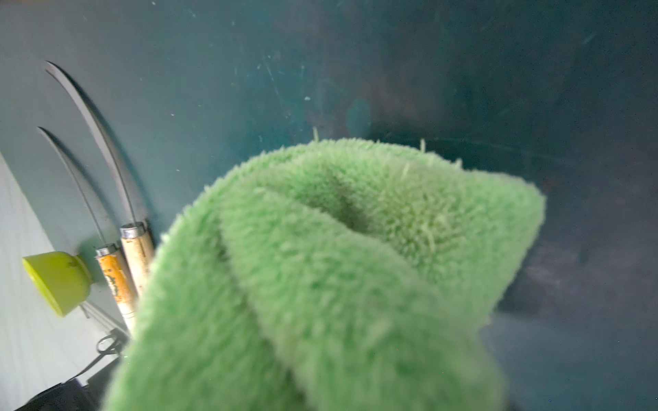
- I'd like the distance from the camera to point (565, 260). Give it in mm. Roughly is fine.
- Depth: 80 mm.
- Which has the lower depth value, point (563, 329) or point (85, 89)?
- Point (563, 329) sits closer.
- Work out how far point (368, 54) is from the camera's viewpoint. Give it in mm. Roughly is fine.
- It's roughly 88 mm from the lens.
